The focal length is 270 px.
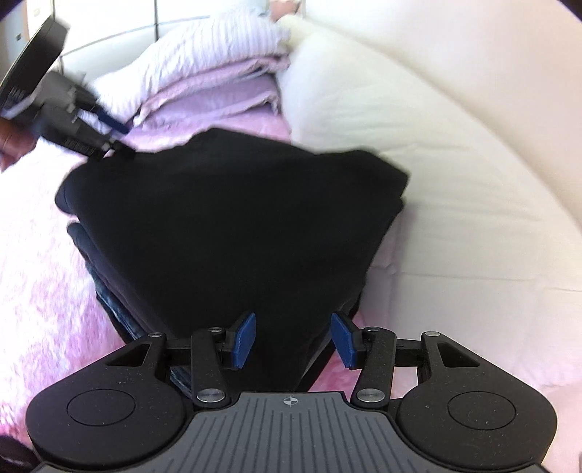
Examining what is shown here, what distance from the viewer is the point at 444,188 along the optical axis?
28.5 centimetres

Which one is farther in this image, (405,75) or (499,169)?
(405,75)

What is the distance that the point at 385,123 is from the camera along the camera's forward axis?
14.25 inches

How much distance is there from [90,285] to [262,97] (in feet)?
2.273

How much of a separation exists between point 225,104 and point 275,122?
0.557ft

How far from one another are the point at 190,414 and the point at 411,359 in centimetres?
7.2

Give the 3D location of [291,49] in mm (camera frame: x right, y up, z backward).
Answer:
(12, 591, -641)

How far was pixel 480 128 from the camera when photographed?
0.892 ft

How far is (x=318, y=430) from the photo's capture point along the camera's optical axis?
0.151ft

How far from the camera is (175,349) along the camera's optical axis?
0.083 metres

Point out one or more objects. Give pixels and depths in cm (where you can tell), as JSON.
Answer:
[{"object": "folded black garment", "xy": [236, 217]}, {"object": "large cream pillow", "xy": [436, 145], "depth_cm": 29.2}]

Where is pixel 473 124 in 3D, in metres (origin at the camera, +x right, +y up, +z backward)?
(0.256, 0.174, -0.279)

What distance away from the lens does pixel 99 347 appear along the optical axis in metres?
0.337

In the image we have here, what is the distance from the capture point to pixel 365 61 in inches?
17.18

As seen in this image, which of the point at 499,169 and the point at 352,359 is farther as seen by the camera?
the point at 499,169

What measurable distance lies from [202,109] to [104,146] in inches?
23.26

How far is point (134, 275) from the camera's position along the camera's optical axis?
18.5 centimetres

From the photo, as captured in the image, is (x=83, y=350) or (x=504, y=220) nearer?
(x=504, y=220)
